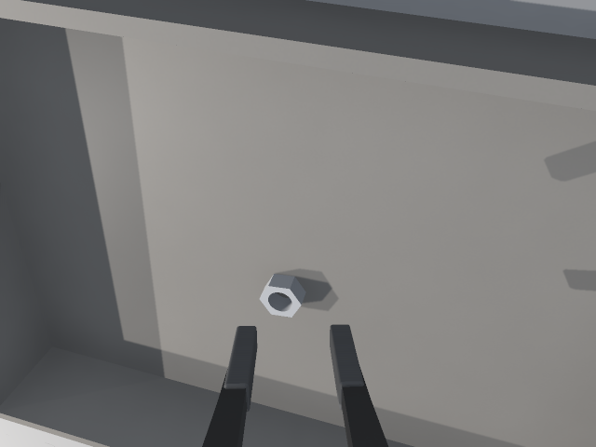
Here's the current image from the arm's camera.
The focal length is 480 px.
Of the nut at column 280, row 302 and the tray at column 309, row 192, the one sitting further away is the nut.
From the viewpoint of this photo, the spot at column 108, row 432 is 24.1 centimeters away.
The z-distance from the camera to the spot at column 334, row 267 is 19.7 centimeters.
From the viewpoint, the spot at column 493, row 396 is farther than the spot at column 582, row 327 by approximately 3.2 centimeters.
